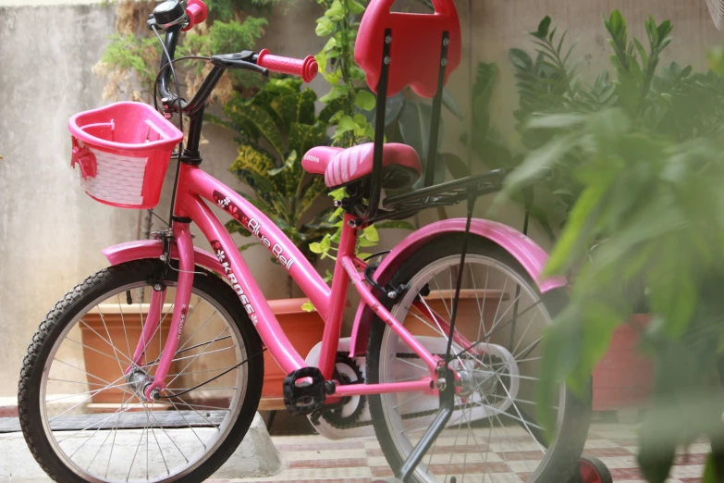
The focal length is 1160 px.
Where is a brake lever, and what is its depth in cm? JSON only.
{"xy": [239, 62], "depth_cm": 234.6}
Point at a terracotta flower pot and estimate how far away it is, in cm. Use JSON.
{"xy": [118, 341], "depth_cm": 339.9}
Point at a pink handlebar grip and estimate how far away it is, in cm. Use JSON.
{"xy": [289, 65], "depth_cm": 225.5}
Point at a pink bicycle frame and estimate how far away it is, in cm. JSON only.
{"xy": [253, 294], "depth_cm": 237.2}
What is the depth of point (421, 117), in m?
3.580
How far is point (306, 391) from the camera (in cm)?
223.9
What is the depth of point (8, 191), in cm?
377.8
